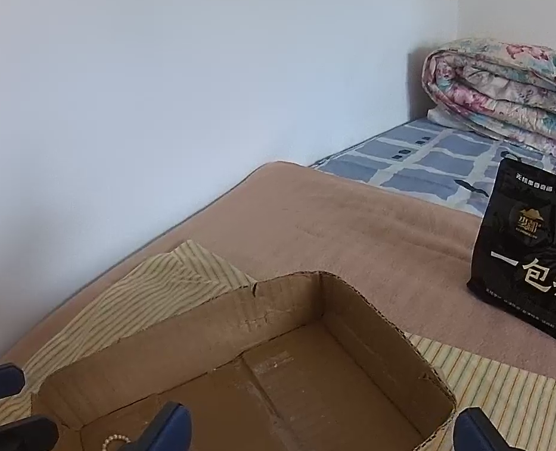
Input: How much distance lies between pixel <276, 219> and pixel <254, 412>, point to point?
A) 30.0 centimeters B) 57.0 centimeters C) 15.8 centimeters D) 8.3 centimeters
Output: A
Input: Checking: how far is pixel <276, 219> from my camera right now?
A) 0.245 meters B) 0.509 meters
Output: B
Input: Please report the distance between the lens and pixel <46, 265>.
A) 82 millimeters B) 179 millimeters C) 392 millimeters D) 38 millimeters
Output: C
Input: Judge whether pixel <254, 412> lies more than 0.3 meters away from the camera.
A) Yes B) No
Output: B
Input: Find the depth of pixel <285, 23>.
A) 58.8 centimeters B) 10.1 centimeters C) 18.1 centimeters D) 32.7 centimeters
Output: A
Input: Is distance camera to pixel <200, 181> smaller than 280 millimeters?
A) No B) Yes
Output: A
